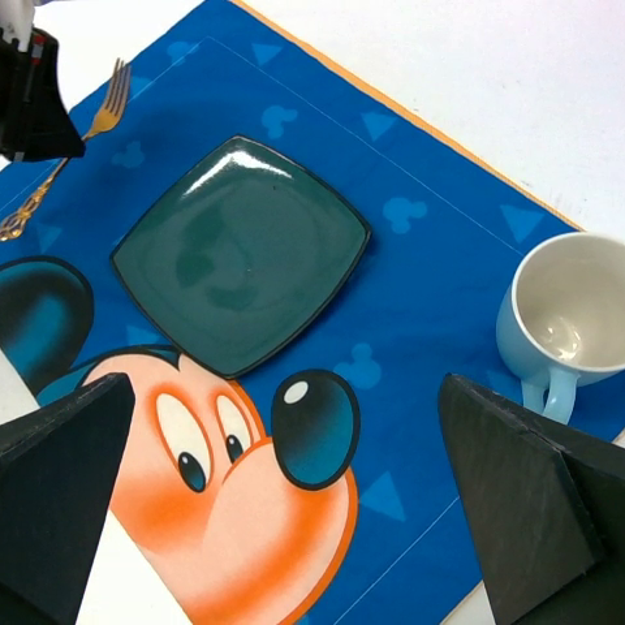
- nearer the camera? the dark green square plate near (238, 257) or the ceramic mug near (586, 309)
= ceramic mug
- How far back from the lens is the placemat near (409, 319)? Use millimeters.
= 398
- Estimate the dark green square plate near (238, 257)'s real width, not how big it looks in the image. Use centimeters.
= 18.3
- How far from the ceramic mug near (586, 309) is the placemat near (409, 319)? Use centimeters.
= 12.0
